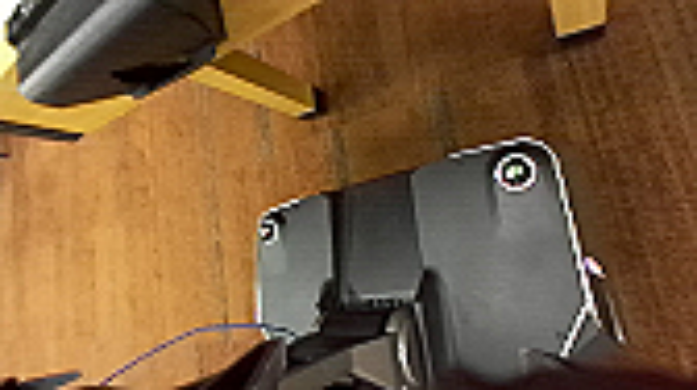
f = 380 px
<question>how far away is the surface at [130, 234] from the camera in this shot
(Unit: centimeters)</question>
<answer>187.1 centimeters</answer>
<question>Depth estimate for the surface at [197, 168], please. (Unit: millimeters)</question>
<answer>1548 millimeters</answer>
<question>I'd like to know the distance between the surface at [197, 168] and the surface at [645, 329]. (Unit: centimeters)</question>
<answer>149.2 centimeters</answer>
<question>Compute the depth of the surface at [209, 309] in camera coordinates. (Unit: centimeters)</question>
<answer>143.6 centimeters</answer>
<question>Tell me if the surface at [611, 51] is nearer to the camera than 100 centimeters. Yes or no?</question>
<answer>Yes</answer>
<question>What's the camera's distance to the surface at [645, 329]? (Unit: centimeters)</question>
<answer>67.1 centimeters</answer>
